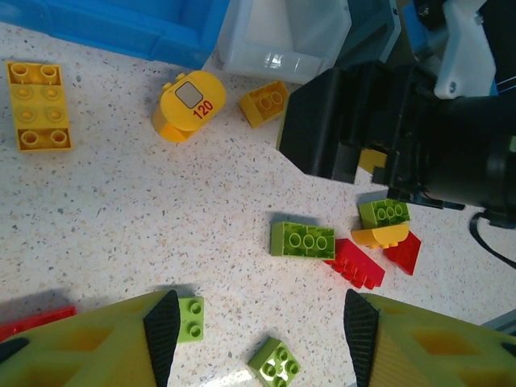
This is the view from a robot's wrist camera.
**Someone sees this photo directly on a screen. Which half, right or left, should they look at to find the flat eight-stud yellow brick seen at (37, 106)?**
left

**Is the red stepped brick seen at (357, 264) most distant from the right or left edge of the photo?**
left

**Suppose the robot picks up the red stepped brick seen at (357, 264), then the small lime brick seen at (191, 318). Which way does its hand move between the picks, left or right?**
left

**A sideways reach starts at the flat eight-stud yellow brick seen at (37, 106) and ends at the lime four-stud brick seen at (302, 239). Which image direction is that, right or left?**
right

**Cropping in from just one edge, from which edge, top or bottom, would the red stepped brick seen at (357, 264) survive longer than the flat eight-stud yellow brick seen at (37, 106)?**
top

